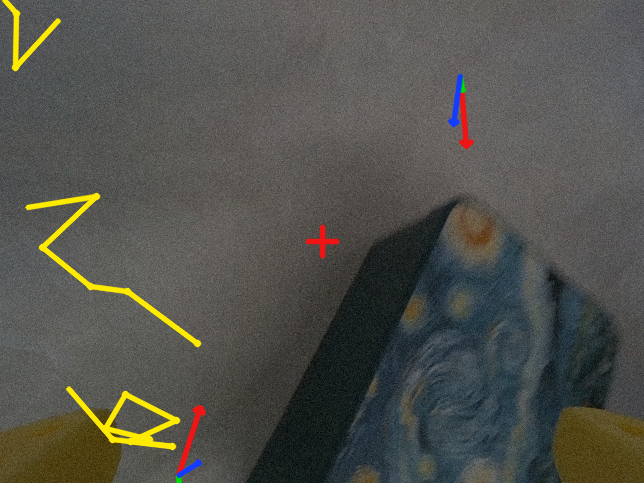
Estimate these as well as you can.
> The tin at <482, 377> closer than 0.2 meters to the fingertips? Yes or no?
yes
